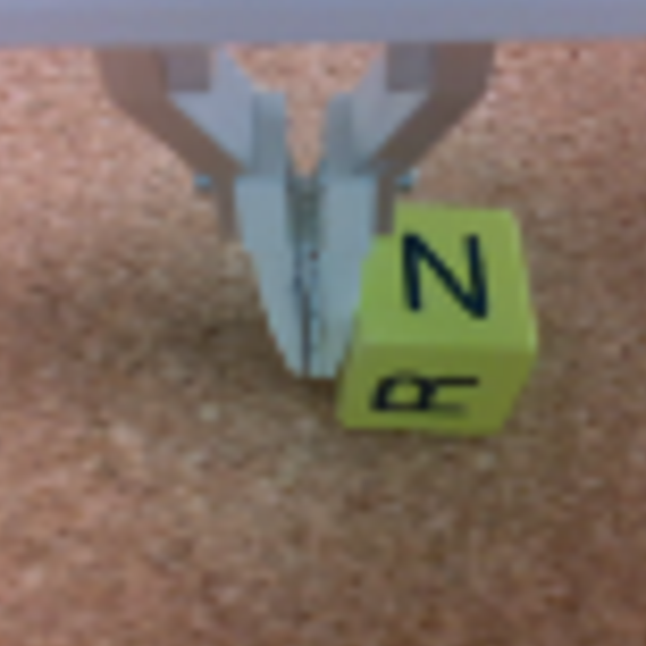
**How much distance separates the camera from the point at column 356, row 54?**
It's roughly 257 mm from the lens.

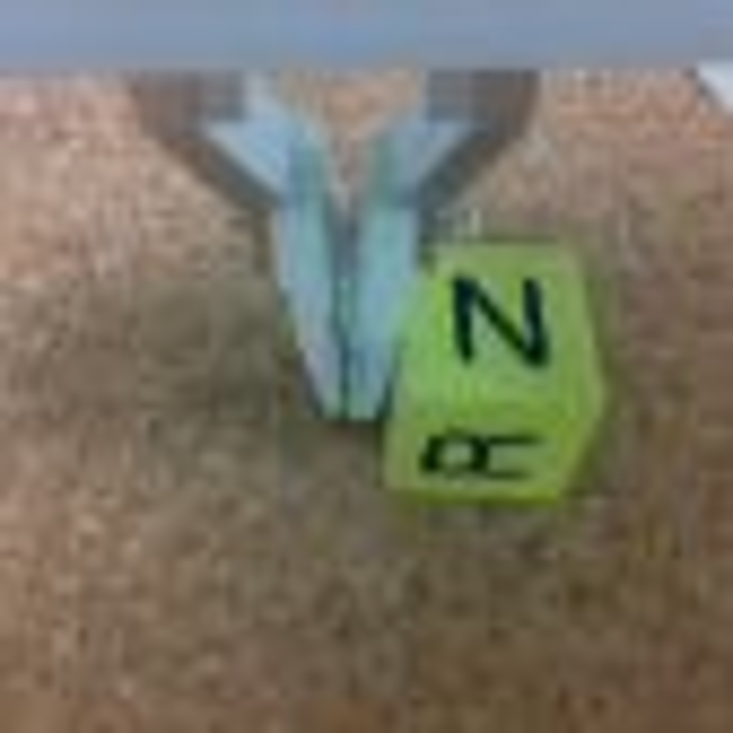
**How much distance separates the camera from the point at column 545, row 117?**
It's roughly 247 mm from the lens.

